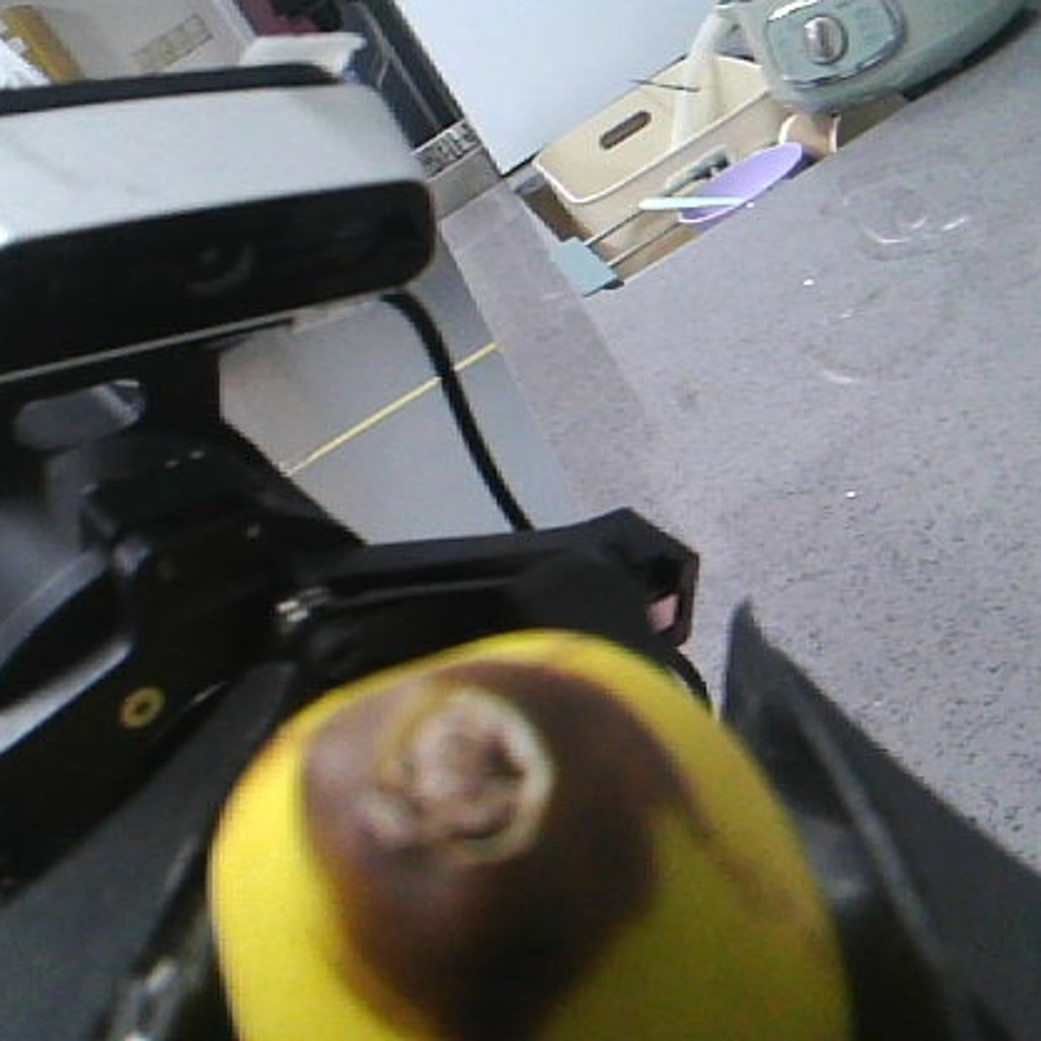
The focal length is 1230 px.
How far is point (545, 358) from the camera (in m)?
1.033
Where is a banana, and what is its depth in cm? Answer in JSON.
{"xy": [500, 840], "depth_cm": 6.9}
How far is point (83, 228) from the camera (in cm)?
14.0
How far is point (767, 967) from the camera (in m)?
0.067
